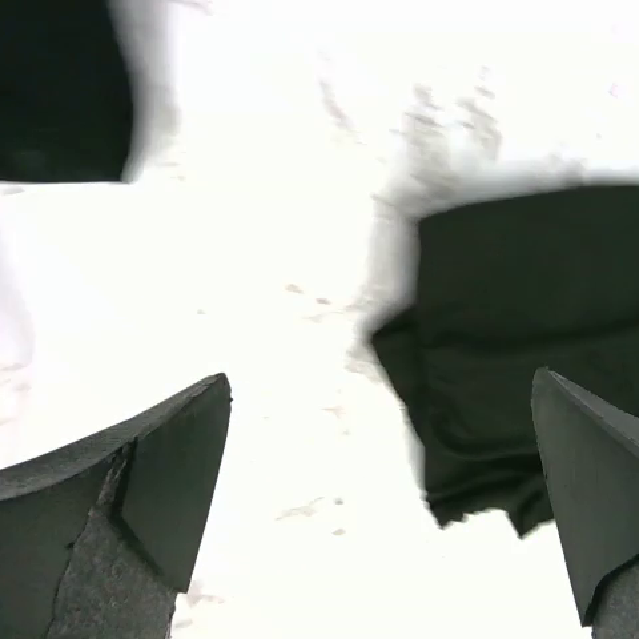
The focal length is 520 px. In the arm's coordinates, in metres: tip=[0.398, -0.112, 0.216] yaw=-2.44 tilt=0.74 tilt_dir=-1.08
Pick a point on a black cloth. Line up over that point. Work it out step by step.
Black cloth: at (598, 282)
Going straight down, the gripper lands at: (325, 302)
Gap right in the image: about 0.184 m
Gap up in the image: about 0.012 m
Image right, in the arm's axes = (cos(yaw), sin(yaw)) = (cos(-2.44), sin(-2.44)) = (-0.764, -0.645)
Image up, in the arm's axes = (-sin(yaw), cos(yaw)) = (0.645, -0.764)
Move = gap right * image right + gap up * image up = 0.184 * (-0.764, -0.645) + 0.012 * (0.645, -0.764) = (-0.133, -0.128) m
New position = tip + move = (0.398, -0.112) + (-0.133, -0.128) = (0.265, -0.240) m
Distance to move = sqrt((-0.133)^2 + (-0.128)^2) = 0.185 m
Lined up to begin with (within 0.02 m)? 0.185 >= 0.02, so no
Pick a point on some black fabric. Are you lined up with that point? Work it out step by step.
Black fabric: at (41, 96)
Going straight down, the gripper lands at: (325, 302)
Gap right in the image: about -0.134 m
Gap up in the image: about 0.108 m
Image right, in the arm's axes = (cos(yaw), sin(yaw)) = (cos(-2.44), sin(-2.44)) = (-0.764, -0.645)
Image up, in the arm's axes = (-sin(yaw), cos(yaw)) = (0.645, -0.764)
Move = gap right * image right + gap up * image up = -0.134 * (-0.764, -0.645) + 0.108 * (0.645, -0.764) = (0.172, 0.004) m
New position = tip + move = (0.398, -0.112) + (0.172, 0.004) = (0.570, -0.108) m
Distance to move = sqrt(0.172^2 + 0.004^2) = 0.172 m
Lined up (within 0.02 m)? 0.172 >= 0.02, so no
